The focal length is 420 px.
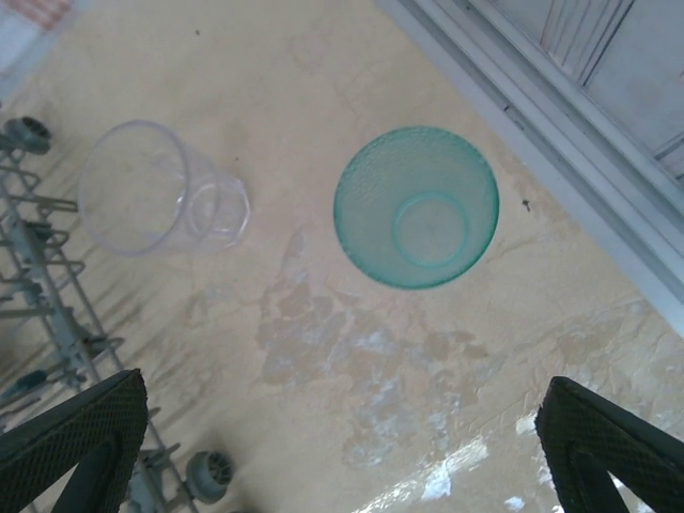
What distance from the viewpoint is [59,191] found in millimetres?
388

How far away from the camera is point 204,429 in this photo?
1.077 feet

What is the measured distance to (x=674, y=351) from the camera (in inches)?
9.64

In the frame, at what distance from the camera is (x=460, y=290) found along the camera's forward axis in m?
0.282

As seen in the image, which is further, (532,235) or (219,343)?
(219,343)

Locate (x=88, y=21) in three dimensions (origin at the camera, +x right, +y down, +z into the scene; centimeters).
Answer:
(-23.8, -21.9, 39.5)

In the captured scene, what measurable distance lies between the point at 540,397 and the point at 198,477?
0.237m

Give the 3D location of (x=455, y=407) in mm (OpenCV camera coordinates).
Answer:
(77, 102, 277)

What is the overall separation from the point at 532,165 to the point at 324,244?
0.508 feet

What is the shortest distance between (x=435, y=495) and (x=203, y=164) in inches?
10.43

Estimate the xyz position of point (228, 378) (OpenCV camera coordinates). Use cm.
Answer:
(-8.6, 9.7, 32.6)

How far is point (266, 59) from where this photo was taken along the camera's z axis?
33.7 centimetres

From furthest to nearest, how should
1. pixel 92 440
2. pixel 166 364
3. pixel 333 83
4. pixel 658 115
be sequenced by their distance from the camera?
pixel 166 364
pixel 333 83
pixel 658 115
pixel 92 440

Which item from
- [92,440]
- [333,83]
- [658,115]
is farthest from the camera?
[333,83]

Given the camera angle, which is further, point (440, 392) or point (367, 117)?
point (367, 117)

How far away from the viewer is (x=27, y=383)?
0.238 meters

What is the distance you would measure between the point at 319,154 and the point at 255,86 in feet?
0.268

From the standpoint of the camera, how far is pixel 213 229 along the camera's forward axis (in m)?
0.287

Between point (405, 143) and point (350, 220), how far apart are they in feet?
0.156

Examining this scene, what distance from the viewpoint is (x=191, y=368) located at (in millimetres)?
335

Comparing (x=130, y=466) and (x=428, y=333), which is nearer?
(x=130, y=466)

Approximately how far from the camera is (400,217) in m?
0.296

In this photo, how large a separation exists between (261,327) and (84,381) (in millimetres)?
144
